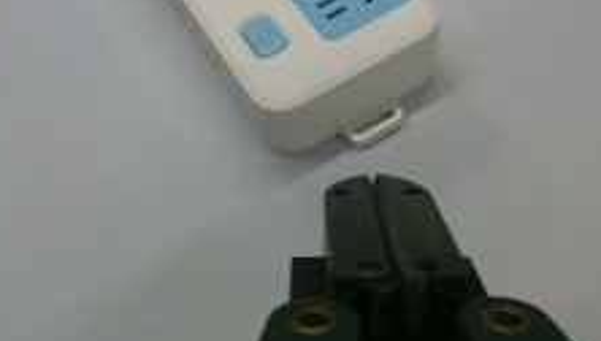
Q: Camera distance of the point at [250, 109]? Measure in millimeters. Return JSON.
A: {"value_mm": 201}
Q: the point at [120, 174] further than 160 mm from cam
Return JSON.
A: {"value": true}
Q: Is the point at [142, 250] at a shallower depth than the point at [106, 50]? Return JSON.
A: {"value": true}
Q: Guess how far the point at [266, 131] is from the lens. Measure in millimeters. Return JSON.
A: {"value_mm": 201}
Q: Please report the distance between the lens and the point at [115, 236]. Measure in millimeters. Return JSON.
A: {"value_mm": 204}
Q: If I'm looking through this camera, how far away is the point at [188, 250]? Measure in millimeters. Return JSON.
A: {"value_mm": 197}
